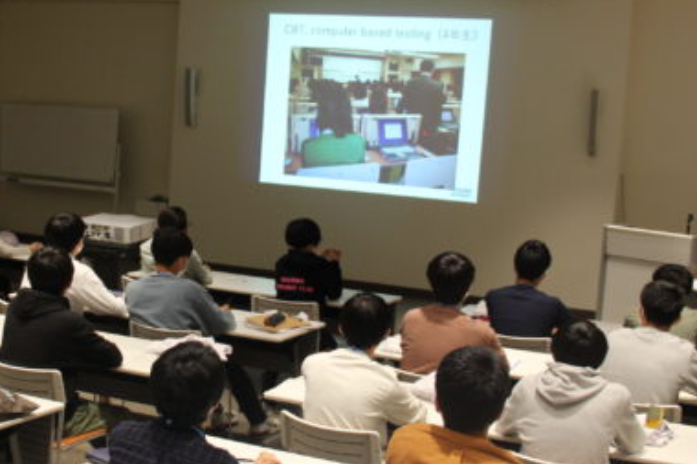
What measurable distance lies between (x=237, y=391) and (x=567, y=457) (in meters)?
2.69

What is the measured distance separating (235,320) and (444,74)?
6.19 meters

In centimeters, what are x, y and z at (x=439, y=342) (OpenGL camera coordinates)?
(41, -50, -530)

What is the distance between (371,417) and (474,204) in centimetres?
781

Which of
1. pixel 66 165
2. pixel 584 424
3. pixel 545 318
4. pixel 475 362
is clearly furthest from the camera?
pixel 66 165

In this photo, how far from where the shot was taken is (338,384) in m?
4.39

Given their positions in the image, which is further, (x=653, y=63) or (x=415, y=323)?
(x=653, y=63)

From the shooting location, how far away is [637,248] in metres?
9.58

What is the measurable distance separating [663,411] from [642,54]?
7.29 meters

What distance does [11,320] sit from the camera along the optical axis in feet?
16.5

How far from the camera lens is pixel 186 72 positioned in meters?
13.0

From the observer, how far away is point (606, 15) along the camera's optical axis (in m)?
11.4

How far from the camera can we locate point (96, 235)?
9564 mm

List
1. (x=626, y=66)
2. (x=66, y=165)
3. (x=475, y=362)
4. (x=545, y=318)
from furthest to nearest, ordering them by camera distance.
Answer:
(x=66, y=165) > (x=626, y=66) > (x=545, y=318) > (x=475, y=362)

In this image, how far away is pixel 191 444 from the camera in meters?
3.07

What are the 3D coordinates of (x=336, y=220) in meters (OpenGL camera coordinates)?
(-0.14, 0.12, -12.61)

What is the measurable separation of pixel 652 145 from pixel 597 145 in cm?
59

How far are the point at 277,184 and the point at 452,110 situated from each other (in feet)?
7.00

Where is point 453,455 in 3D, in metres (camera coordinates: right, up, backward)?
(0.26, -0.55, -2.86)

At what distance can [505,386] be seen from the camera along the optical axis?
292 cm

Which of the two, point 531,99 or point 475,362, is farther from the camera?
point 531,99

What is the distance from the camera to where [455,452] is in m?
2.88

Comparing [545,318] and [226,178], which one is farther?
[226,178]
